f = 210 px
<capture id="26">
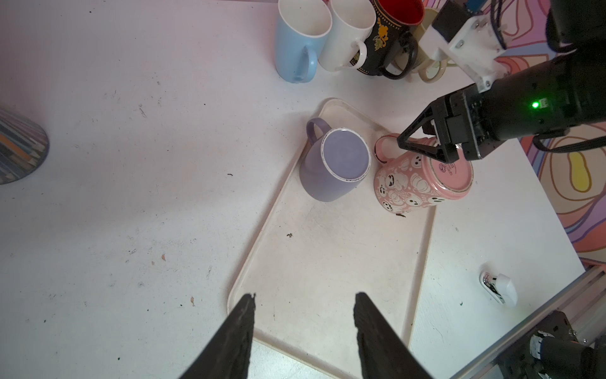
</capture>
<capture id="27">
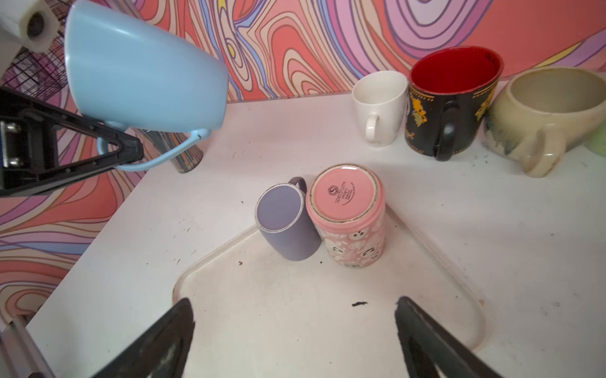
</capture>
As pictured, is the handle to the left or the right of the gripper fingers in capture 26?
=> right
